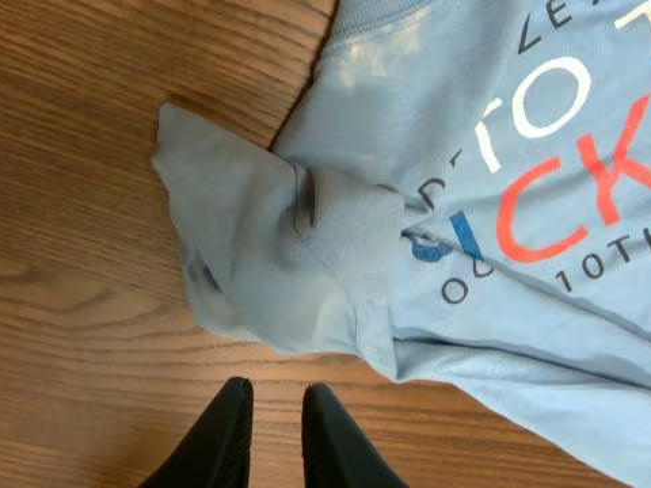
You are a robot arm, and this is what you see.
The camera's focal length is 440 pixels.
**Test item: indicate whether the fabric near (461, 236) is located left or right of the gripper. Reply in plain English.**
Aligning the TCP with the fabric near (461, 236) requires a shift to the right.

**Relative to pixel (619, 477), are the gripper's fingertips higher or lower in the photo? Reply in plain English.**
In the photo, the gripper's fingertips appear higher than pixel (619, 477).

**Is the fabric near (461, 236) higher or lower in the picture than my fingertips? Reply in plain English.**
In the picture, the fabric near (461, 236) appears higher than the fingertips.

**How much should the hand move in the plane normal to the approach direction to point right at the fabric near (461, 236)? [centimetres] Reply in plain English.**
The sideways and vertical offset from the gripper's axis to the fabric near (461, 236) is 9.6 cm to the right and 2.6 cm down.

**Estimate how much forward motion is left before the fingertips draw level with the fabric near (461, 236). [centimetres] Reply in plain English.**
Counting only the direction the gripper points, the fabric near (461, 236) is ahead of the jaw tips by 14.0 cm.

